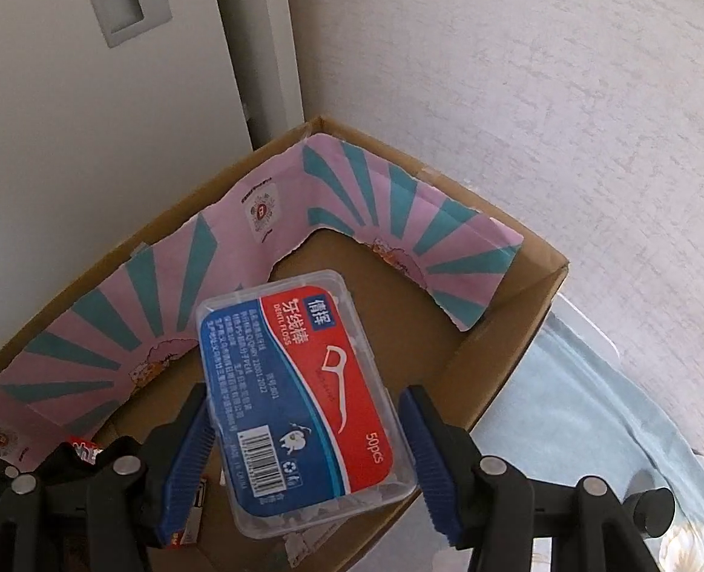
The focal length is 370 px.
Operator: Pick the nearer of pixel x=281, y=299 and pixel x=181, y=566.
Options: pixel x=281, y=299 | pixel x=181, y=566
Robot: pixel x=281, y=299
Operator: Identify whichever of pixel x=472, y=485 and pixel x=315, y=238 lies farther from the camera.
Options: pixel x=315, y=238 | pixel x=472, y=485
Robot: pixel x=315, y=238
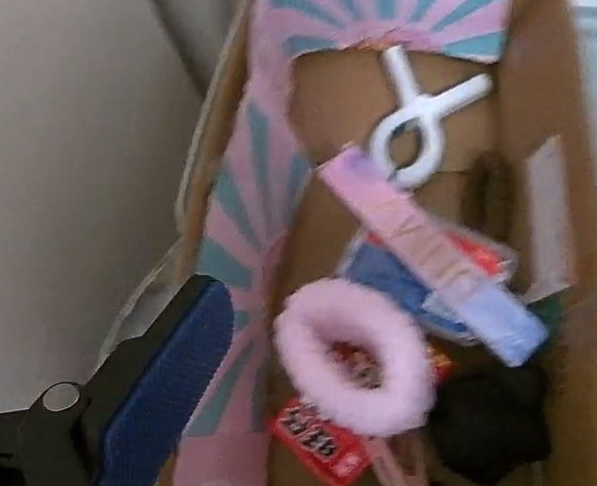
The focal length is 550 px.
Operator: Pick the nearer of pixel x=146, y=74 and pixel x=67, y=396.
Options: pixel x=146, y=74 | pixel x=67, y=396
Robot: pixel x=67, y=396
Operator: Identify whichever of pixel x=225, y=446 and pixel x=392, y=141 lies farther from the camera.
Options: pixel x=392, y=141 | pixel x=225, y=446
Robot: pixel x=392, y=141
